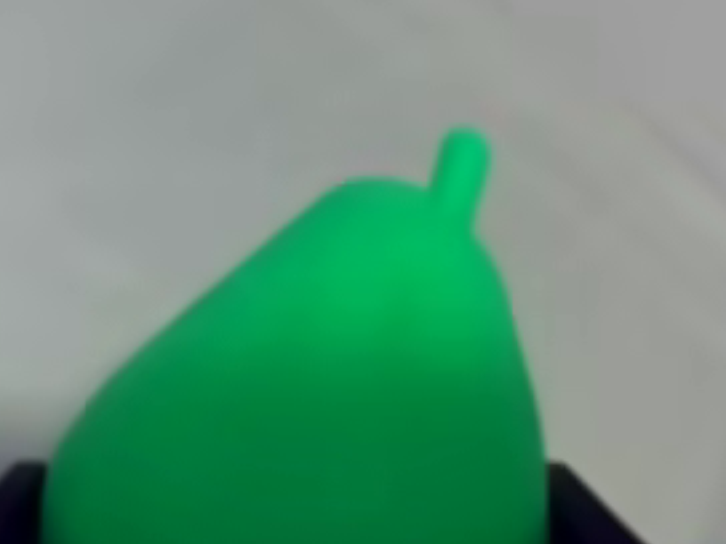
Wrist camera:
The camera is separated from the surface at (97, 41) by 407 millimeters.
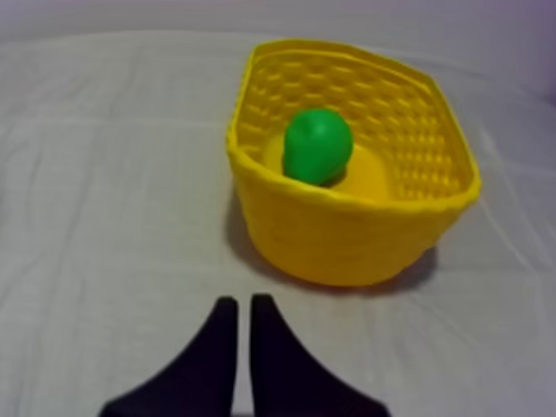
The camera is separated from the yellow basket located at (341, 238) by 266 millimeters.
